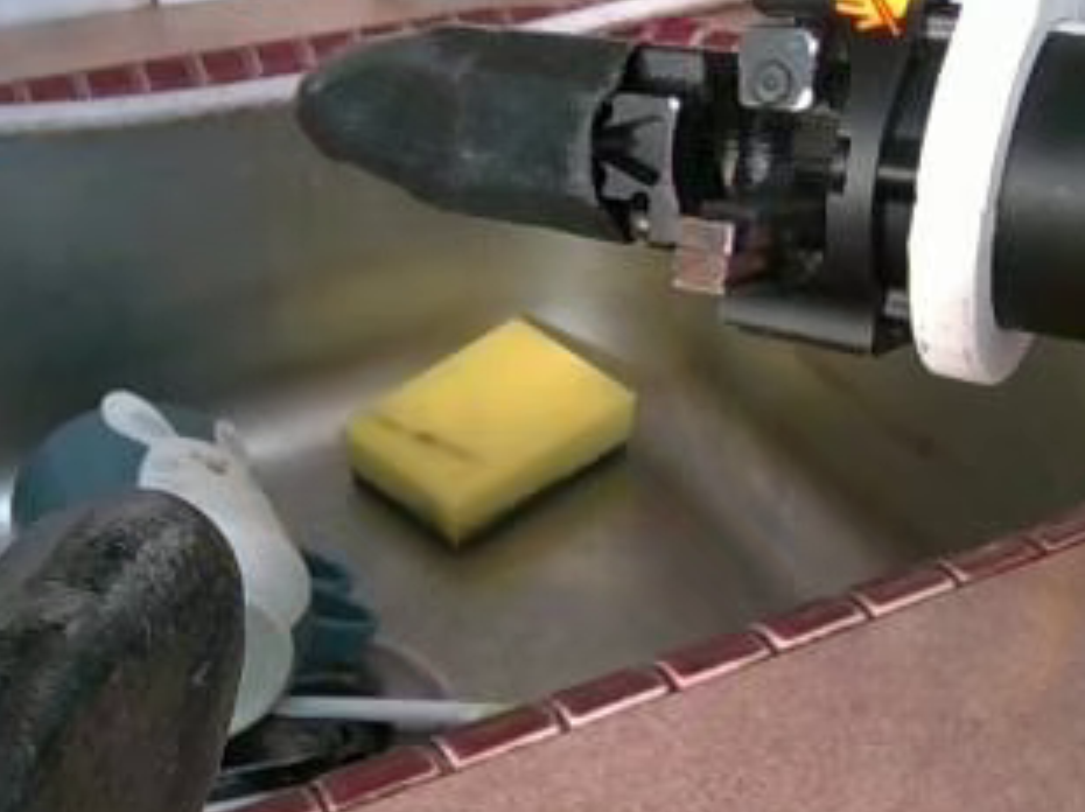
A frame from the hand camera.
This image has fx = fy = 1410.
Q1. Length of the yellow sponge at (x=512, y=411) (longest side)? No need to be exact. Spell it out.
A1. Ninety-six millimetres

